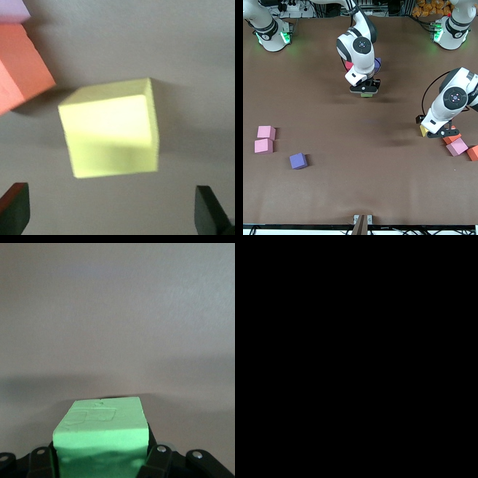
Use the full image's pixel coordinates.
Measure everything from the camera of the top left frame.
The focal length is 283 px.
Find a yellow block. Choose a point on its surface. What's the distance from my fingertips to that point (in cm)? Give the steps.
Where the fingertips would meet: at (112, 200), depth ≈ 16.4 cm
Yellow block: at (111, 128), depth ≈ 20.3 cm
Ahead = object depth - fingertip depth = 20.3 - 16.4 = 3.9 cm
Right of the fingertips ≈ -0.3 cm
Down from the fingertips ≈ -3.7 cm
Distance = √(ahead² + right² + down²) = √(3.9² + (-0.3)² + (-3.7)²) = 5.4 cm
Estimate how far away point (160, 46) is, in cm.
24.3
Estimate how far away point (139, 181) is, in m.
0.278
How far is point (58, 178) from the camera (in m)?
0.289
